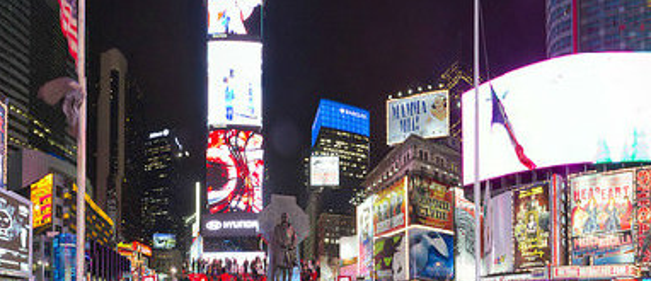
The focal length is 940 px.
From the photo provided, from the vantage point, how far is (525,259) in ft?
225

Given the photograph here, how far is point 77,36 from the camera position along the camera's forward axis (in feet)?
60.5

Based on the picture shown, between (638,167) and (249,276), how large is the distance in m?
25.9

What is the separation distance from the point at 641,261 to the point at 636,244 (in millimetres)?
1394

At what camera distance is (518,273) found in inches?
2703

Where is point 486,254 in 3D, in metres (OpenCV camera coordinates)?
(12.49, 8.93, 75.76)

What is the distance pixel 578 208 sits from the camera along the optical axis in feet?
212

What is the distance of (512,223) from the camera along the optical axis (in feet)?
231

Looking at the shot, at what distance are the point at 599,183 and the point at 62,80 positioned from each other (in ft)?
170

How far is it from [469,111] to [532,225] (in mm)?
10388

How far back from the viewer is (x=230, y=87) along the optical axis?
261ft

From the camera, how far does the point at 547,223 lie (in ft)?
217

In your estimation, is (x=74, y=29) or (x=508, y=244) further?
(x=508, y=244)

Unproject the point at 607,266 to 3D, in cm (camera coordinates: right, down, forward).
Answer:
(1762, 793, 6171)

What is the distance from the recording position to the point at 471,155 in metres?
75.1

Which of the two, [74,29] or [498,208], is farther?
[498,208]

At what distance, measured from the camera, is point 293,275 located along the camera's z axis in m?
38.7

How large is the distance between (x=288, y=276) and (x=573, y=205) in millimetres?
34711

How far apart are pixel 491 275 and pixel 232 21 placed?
29330 millimetres

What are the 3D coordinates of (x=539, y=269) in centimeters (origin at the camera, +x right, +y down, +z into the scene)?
(1445, 882, 6629)
